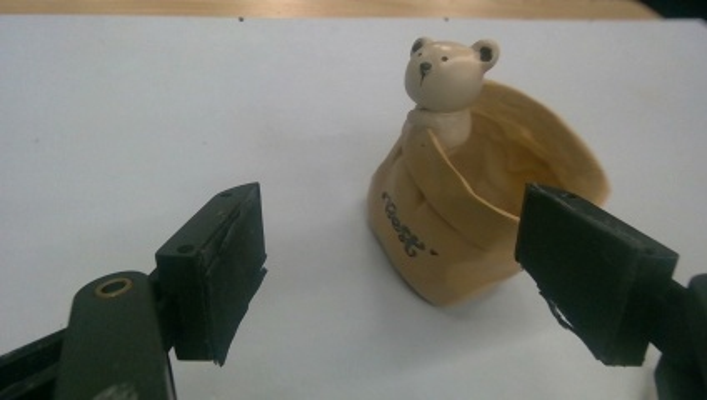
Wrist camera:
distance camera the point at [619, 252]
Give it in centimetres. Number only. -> 6.8
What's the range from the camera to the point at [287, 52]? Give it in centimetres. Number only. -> 28.4
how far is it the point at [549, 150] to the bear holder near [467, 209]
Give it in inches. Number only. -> 2.4
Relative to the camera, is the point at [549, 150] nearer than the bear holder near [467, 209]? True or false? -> false
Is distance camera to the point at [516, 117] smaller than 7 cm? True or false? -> false
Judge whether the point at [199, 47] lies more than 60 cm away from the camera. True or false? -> false
